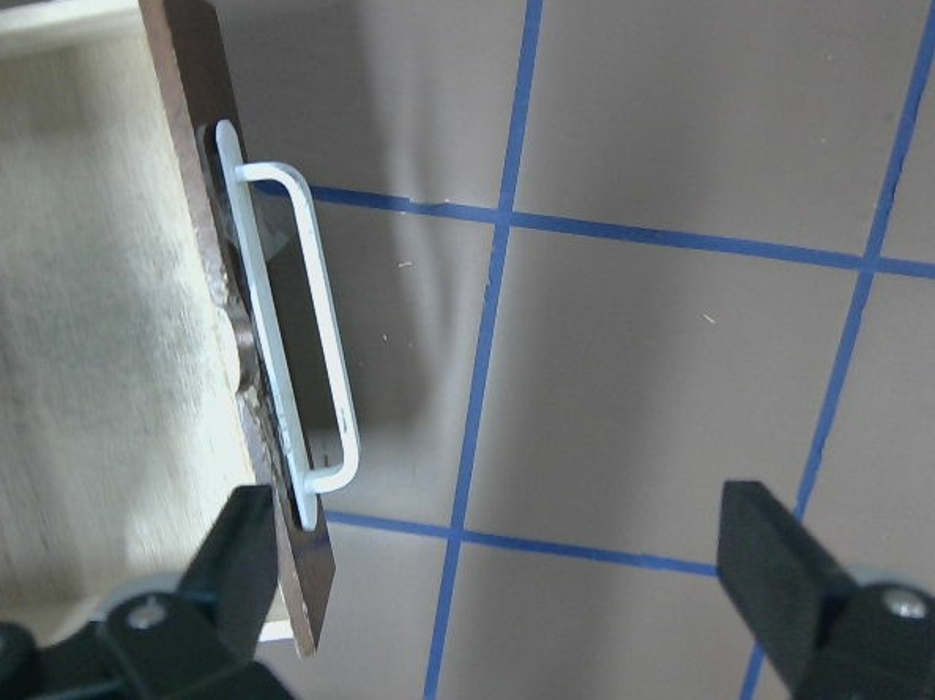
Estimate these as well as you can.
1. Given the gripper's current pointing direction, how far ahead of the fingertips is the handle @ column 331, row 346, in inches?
7.6
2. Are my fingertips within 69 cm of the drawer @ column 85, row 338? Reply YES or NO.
YES
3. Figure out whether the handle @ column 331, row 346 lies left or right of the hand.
left
